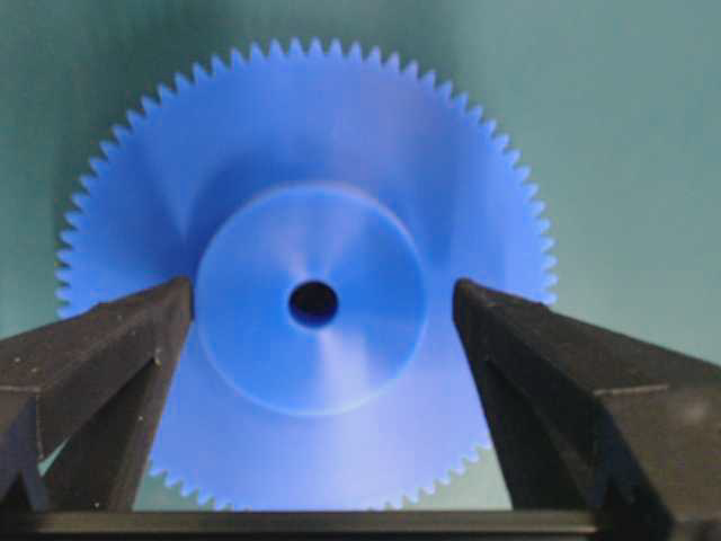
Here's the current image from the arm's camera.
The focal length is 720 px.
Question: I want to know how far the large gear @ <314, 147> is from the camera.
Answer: Roughly 17.5cm from the viewpoint.

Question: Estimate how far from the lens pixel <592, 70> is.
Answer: The depth is 19.8cm.

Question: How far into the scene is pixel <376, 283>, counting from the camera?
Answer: The camera is 17.2cm from pixel <376, 283>.

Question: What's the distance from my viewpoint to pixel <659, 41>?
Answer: Its depth is about 19.9cm.

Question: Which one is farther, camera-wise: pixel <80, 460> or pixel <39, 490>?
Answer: That's pixel <80, 460>.

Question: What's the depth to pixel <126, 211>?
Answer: Roughly 17.5cm.

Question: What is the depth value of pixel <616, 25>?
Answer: About 19.7cm from the camera.

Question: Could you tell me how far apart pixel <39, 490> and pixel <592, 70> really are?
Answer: Best guess: 17.2cm.

